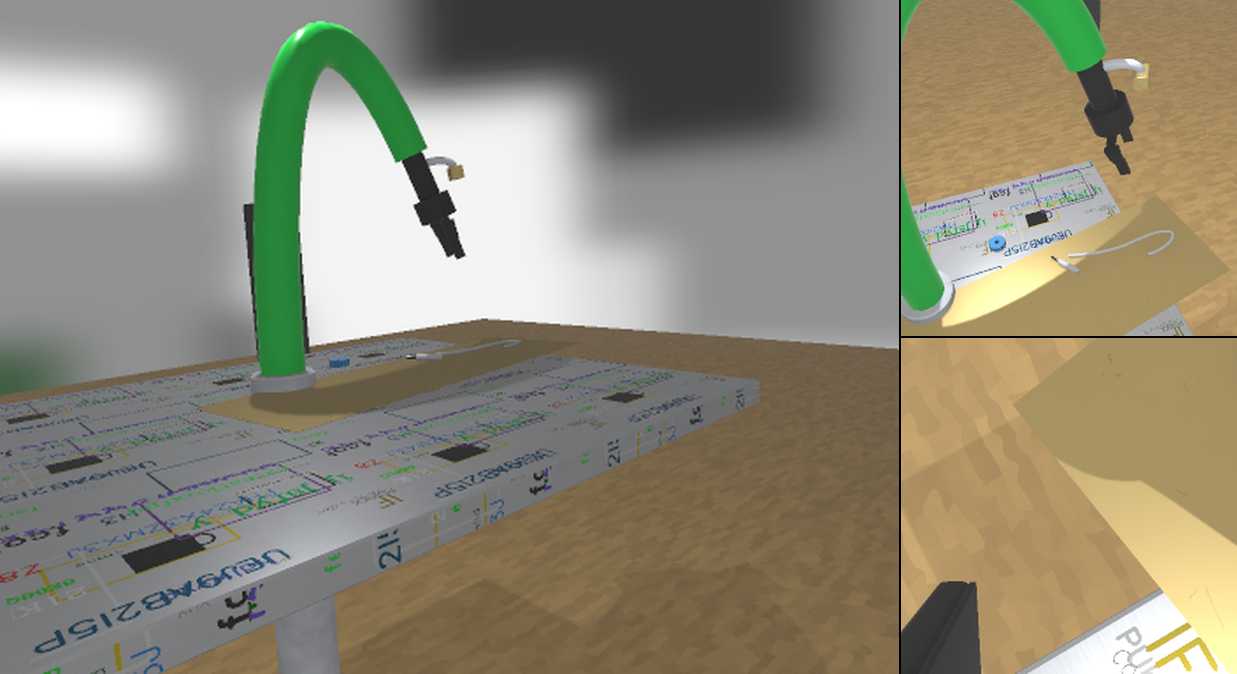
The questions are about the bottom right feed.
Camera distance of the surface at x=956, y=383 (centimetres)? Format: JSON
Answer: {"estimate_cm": 102.1}
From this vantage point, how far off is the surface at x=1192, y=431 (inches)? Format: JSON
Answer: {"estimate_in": 11.8}
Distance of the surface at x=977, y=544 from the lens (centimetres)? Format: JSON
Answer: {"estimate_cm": 100.0}
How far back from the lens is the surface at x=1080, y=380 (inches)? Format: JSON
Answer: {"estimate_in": 12.1}
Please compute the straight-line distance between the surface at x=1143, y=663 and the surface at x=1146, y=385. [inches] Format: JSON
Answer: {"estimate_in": 4.2}
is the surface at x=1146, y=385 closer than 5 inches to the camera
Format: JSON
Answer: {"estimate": false}
